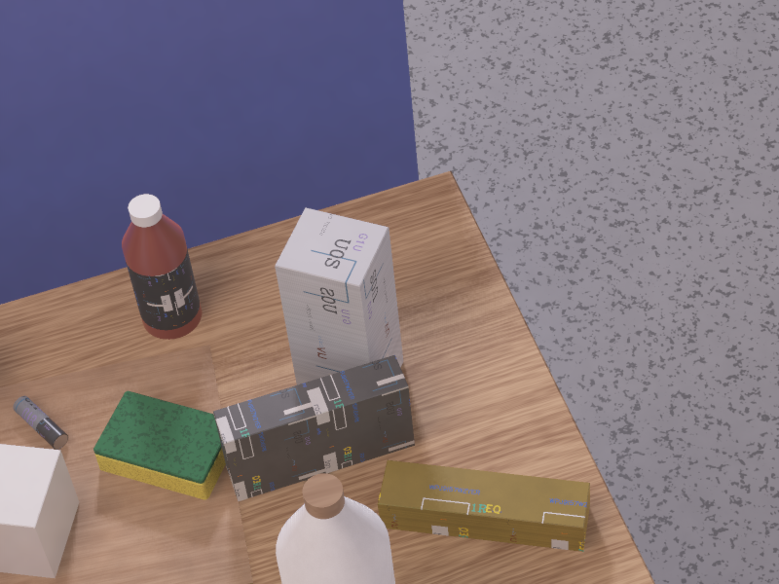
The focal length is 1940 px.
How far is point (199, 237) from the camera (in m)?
2.250
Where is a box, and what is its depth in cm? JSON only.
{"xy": [315, 427], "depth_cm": 175.1}
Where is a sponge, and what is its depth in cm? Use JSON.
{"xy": [162, 445], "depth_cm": 180.3}
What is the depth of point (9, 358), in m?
1.928
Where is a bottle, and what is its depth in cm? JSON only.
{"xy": [160, 271], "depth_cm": 184.8}
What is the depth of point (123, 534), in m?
1.784
